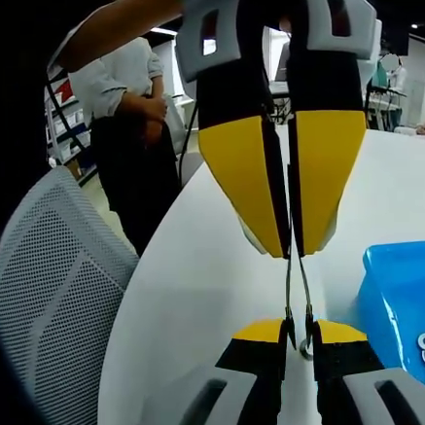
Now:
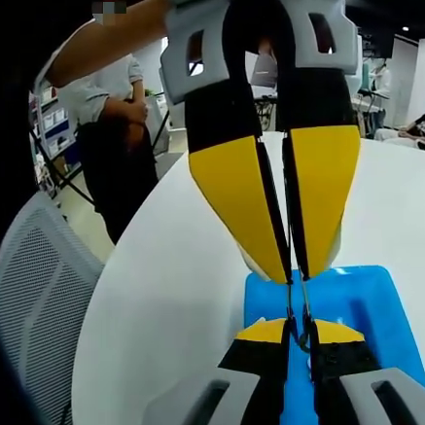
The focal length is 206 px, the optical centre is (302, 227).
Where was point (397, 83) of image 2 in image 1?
[410, 82]
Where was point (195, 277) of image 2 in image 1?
[271, 265]
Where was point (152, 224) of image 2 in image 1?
[199, 210]
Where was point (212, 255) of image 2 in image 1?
hidden
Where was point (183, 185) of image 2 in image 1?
hidden
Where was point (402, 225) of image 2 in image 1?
out of view
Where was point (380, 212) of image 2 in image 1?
out of view
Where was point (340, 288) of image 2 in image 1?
out of view
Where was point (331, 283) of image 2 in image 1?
out of view
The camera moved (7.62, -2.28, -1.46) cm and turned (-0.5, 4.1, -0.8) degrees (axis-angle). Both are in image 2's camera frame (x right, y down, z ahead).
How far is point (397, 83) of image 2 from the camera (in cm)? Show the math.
In image 1: (410, 82)
Lens distortion: too large to triangulate
Depth ≈ 320.4 cm
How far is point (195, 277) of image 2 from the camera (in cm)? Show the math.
In image 1: (271, 265)
Lens distortion: too large to triangulate
Depth ≈ 20.5 cm
